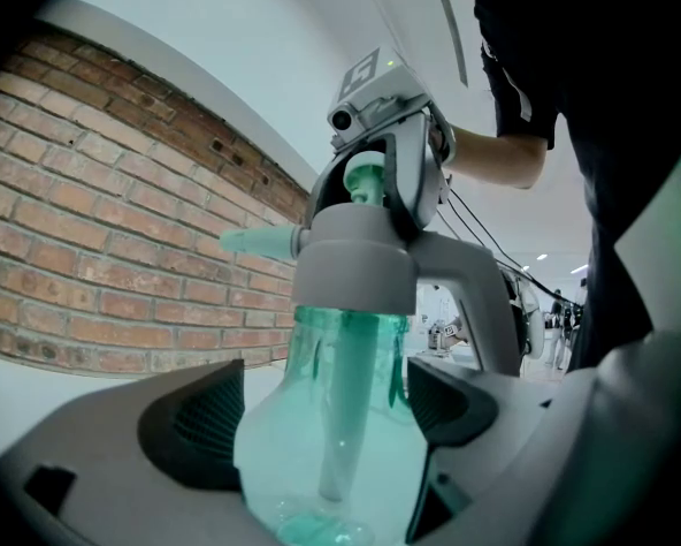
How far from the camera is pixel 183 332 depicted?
0.306 meters

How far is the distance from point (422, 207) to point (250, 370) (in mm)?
580

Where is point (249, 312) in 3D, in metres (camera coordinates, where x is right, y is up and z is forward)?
(-0.275, -0.120, 0.477)

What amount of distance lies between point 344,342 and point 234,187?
56.0cm

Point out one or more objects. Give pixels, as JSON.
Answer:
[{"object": "spray bottle", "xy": [334, 455]}]

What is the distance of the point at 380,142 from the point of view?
0.415 feet

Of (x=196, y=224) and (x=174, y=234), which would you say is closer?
(x=174, y=234)

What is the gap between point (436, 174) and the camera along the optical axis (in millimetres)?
103

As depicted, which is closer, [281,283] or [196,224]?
[196,224]

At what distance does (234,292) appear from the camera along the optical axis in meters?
0.438

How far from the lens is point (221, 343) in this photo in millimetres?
389

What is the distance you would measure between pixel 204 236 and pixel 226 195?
0.460 ft

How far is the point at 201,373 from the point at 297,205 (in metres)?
0.711

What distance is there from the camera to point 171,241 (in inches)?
11.64

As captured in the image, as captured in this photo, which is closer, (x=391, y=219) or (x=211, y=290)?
(x=391, y=219)

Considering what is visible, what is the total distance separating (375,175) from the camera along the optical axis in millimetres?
113

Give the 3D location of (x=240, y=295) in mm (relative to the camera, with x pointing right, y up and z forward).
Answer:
(-289, -65, 458)

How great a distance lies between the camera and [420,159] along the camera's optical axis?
0.092 metres
